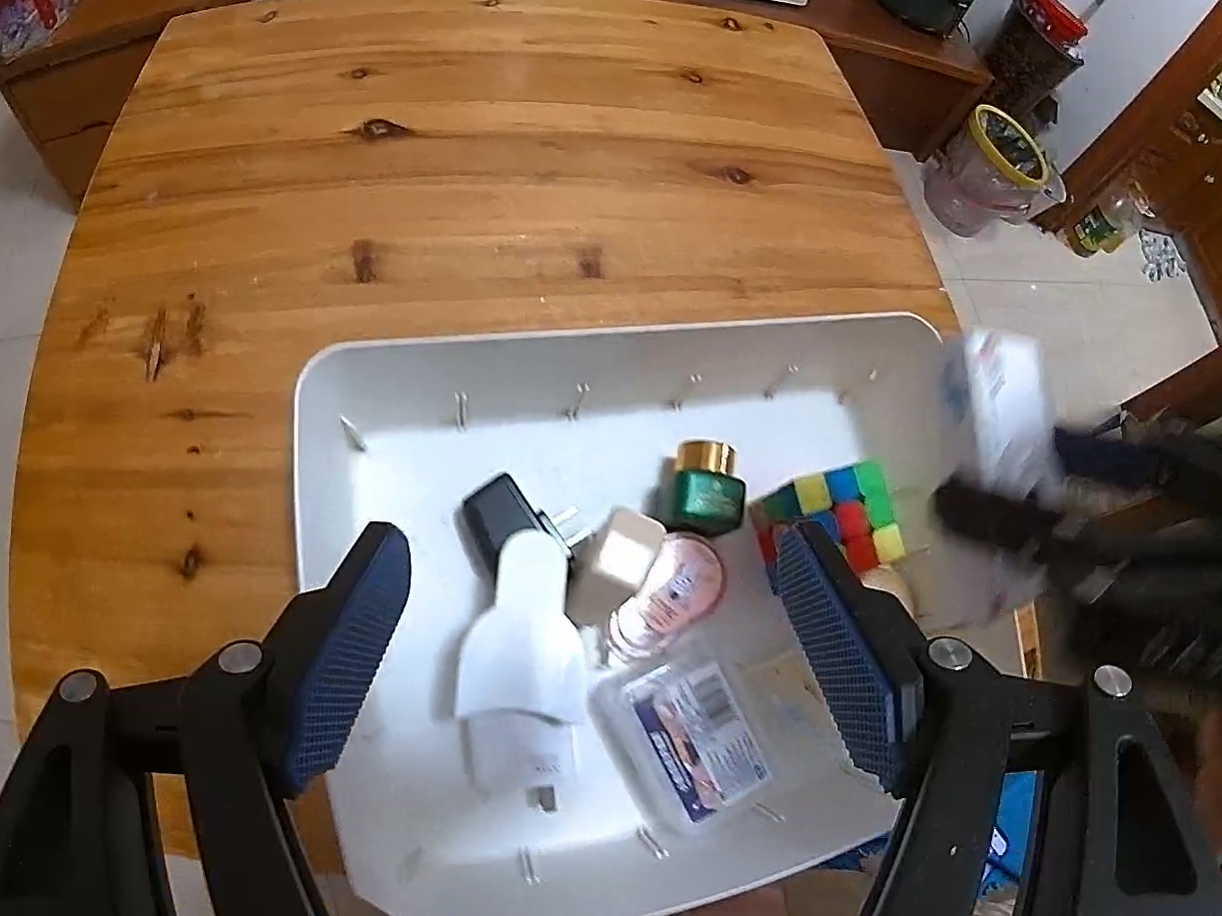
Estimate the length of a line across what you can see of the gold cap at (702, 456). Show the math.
Real size ≈ 3.0 cm
Endpoints: (675, 454), (735, 459)
Size in pixels = √((735 − 675)² + (459 − 454)²) = 60 px
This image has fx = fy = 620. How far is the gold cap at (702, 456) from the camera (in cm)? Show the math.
Distance = focal length × real size ÷ size in pixels = 620 × 3.0 ÷ 60 = 31.0 cm
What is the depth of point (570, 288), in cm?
35.0
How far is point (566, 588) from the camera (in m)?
0.261
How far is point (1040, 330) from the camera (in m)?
1.313
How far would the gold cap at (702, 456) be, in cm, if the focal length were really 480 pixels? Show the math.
Distance = focal length × real size ÷ size in pixels = 480 × 3.0 ÷ 60 = 24.0 cm
